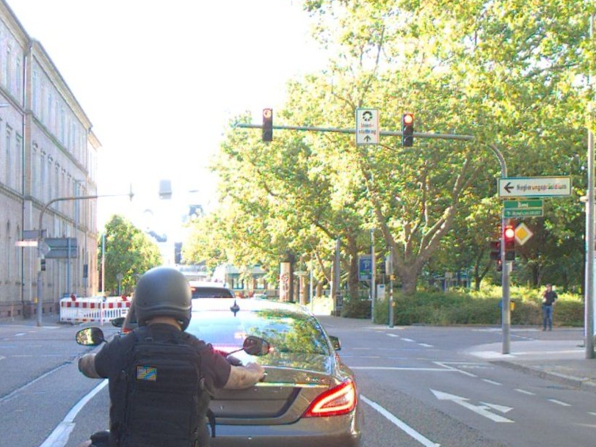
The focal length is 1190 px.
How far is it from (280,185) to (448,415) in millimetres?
56244

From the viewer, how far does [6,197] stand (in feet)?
179

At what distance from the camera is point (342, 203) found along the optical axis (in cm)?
5970

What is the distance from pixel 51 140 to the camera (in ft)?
225

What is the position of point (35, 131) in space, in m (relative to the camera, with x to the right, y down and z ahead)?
(-13.85, -4.63, 62.17)

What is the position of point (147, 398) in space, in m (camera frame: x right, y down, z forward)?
(-0.62, 0.68, 4.83)

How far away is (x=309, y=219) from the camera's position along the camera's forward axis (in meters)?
76.3

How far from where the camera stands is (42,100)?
66093 mm

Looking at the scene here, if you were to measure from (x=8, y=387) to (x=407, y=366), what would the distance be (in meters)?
9.46

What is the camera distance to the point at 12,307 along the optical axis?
5580 centimetres

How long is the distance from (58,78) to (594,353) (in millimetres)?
48698

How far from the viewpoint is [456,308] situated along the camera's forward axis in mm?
53849

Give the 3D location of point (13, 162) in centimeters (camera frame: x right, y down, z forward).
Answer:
(-1367, -282, 5653)

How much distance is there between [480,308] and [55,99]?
3087 cm

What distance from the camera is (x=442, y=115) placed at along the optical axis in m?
51.6

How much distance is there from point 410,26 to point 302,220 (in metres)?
54.3

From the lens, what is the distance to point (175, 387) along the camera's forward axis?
189 inches

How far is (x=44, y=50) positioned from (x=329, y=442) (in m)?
56.7

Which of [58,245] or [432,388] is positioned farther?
[58,245]
